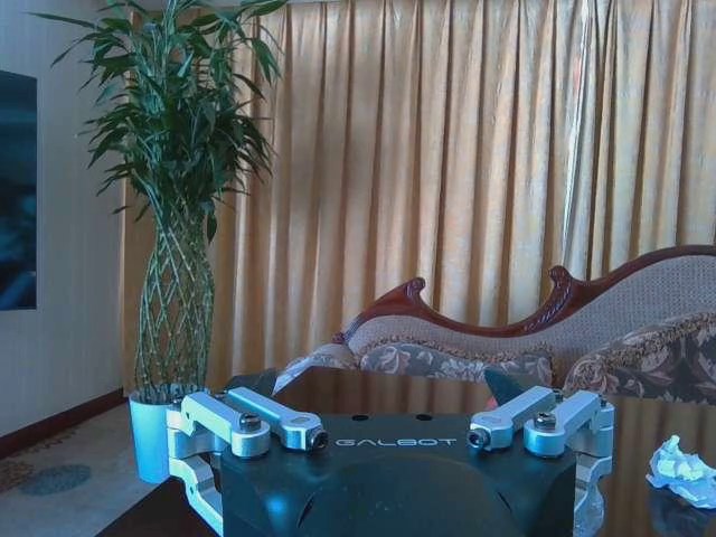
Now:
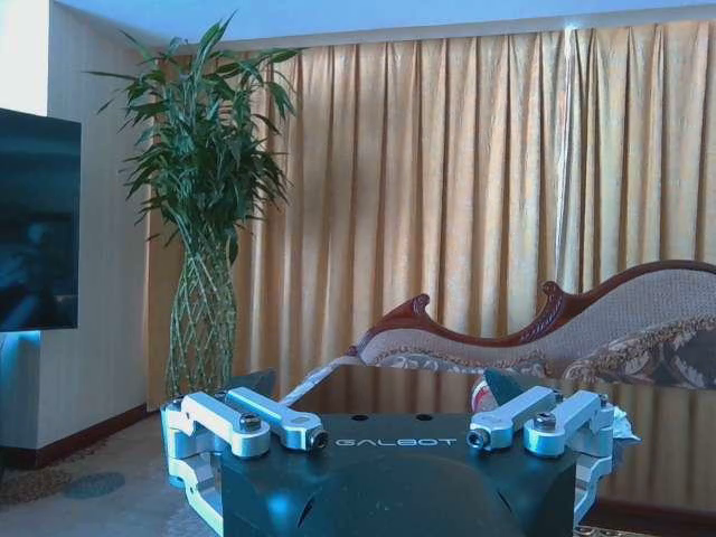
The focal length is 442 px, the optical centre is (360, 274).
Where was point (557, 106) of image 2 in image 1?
[571, 74]
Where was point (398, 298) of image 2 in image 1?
[391, 281]
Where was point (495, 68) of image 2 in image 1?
[503, 30]
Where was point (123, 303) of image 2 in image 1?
[95, 282]
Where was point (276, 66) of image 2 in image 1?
[263, 21]
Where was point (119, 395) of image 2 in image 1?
[91, 380]
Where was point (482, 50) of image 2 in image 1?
[490, 10]
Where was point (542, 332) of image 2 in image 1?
[547, 322]
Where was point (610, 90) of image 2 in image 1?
[629, 56]
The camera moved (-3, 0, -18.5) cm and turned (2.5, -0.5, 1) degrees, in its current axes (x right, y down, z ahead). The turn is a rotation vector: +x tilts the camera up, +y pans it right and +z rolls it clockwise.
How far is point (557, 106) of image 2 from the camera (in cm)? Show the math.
In image 1: (571, 74)
Lens distortion: small
Without the rotation = (571, 74) rotated by (-2.5, 0.5, -1) degrees = (568, 92)
Parallax in y = 92 − 106 = -14 px
Pixels from centre = 92 − 274 = -182 px
Depth = (focal length × move down − pixels from centre × move ahead) ÷ parallax = (442 × 0 − (-182) × (-18.5)) ÷ (-14) = (0 − 3367) ÷ (-14) = -3367 ÷ (-14) = 240.5 cm
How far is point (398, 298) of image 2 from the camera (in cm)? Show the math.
In image 1: (391, 281)
Lens distortion: small
Without the rotation = (391, 281) rotated by (-2.5, 0.5, -1) degrees = (395, 300)
Parallax in x = 395 − 398 = -3 px, too small to triangulate
Depth ≈ 252.1 cm
